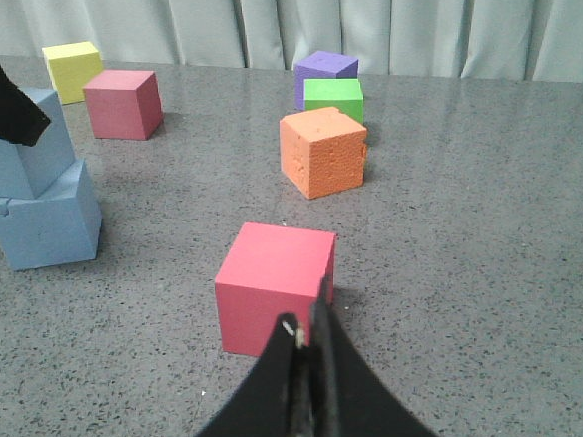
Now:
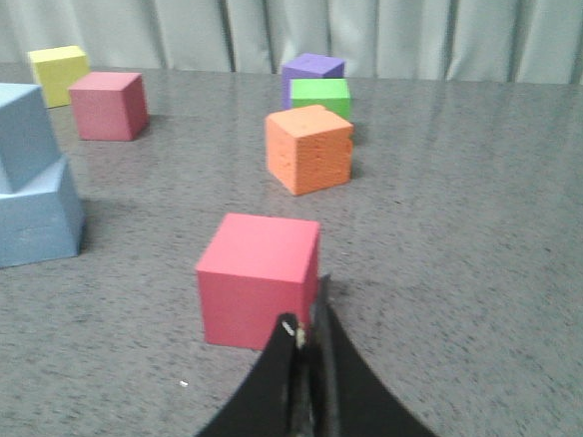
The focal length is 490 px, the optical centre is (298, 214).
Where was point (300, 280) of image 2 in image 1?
[317, 294]
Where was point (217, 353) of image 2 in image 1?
[234, 362]
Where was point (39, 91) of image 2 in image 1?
[56, 95]
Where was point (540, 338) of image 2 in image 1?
[555, 352]
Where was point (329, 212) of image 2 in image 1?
[344, 216]
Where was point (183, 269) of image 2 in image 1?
[199, 274]
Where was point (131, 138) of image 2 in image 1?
[145, 137]
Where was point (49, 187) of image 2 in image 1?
[68, 192]
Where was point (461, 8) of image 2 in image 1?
[478, 5]
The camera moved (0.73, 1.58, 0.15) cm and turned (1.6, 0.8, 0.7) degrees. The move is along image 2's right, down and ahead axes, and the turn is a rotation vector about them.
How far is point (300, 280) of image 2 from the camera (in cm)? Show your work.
Same point in image 1: (317, 294)
Lens distortion: small
Corrected for the turn = (317, 294) rotated by (-1.6, -0.8, -0.7) degrees = (311, 308)
Shift in y = 308 - 280 = 28 px
Pixels from centre = 308 - 214 = 94 px
Depth = (focal length * move down - pixels from centre * move ahead) / shift = (490 * 1.58 - 94 * 0.15) / 28 = (774.2 - 14.1) / 28 = 760.1 / 28 = 27.1 cm
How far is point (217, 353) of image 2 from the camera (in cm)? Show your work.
Same point in image 1: (234, 362)
Lens distortion: small
Corrected for the turn = (234, 362) rotated by (-1.6, -0.8, -0.7) degrees = (228, 378)
Shift in y = 378 - 353 = 25 px
Pixels from centre = 378 - 214 = 164 px
Depth = (focal length * move down - pixels from centre * move ahead) / shift = (490 * 1.58 - 164 * 0.15) / 25 = (774.2 - 24.6) / 25 = 749.6 / 25 = 30.0 cm
